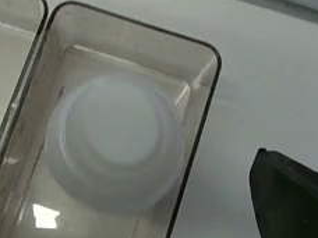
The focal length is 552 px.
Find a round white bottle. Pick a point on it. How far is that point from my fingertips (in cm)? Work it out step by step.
Where the fingertips would meet: at (83, 161), depth ≈ 14.9 cm
Round white bottle: at (114, 141), depth ≈ 13.6 cm
Ahead = object depth - fingertip depth = 13.6 - 14.9 = -1.3 cm
Right of the fingertips ≈ 0.8 cm
Down from the fingertips ≈ -0.7 cm
Total distance = √(ahead² + right² + down²) = √((-1.3)² + 0.8² + (-0.7)²) = 1.7 cm
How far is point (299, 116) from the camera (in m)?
0.295
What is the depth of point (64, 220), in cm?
28.2
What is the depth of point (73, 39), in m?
0.291
